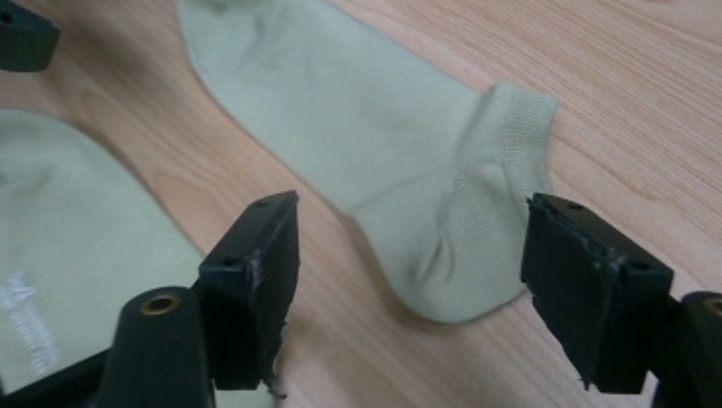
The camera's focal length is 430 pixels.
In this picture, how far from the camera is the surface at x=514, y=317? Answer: about 14.6 cm
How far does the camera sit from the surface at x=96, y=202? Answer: about 17.2 cm
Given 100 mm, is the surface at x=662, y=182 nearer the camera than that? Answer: no
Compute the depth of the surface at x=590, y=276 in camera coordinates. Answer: about 7.5 cm
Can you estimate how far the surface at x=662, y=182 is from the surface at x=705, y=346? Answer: about 13.0 cm
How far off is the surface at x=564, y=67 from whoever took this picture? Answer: about 18.4 cm
